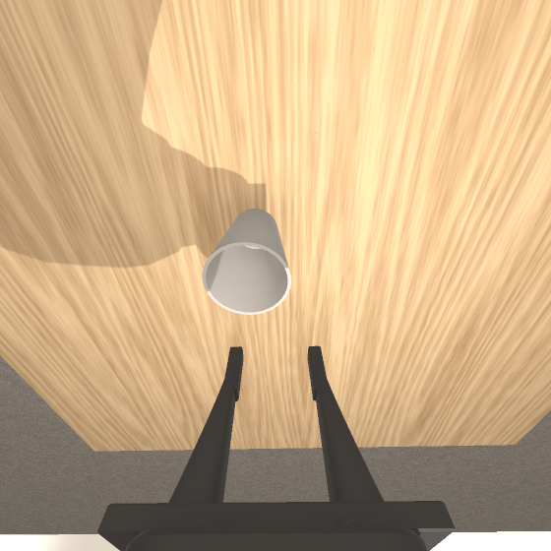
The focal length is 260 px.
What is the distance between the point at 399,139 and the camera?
0.854ft

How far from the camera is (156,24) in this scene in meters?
0.214

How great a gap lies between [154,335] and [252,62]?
0.386 m

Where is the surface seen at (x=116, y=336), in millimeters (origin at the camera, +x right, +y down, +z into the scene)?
(-260, 101, 424)

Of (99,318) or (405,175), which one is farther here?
(99,318)

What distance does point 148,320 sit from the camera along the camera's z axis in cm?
40.2

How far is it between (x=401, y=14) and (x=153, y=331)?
0.471 metres

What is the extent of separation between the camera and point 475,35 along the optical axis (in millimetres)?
217

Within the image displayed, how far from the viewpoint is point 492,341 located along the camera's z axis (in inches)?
16.78

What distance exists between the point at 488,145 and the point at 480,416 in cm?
57.3

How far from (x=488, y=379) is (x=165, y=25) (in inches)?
27.02

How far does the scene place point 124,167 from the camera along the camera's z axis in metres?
0.277

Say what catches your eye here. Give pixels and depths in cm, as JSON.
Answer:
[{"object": "cup", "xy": [248, 267], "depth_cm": 29.8}]

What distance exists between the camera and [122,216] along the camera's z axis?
0.308 metres

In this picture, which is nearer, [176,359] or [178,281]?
[178,281]

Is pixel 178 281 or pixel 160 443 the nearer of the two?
pixel 178 281

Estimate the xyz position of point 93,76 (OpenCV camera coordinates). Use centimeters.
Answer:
(-16.4, -17.9, 23.3)

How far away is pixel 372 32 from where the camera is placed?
216mm
